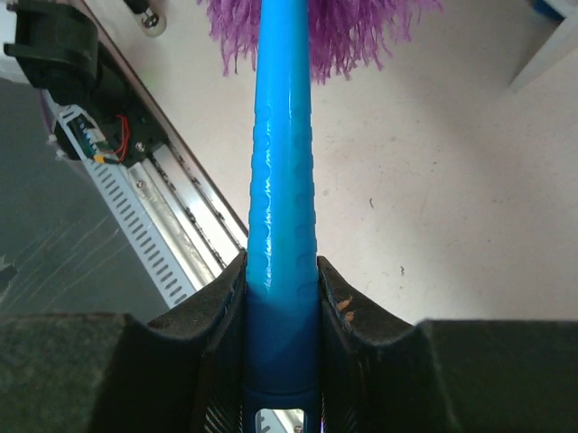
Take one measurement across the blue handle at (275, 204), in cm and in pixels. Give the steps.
True size ≈ 1.9 cm
Edges: (251, 204), (313, 205)
Size in the image = √((313 − 251)² + (205 − 204)²) = 62 px
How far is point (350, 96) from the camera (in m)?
0.439
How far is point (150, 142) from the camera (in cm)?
47.1
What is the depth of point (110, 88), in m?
0.446
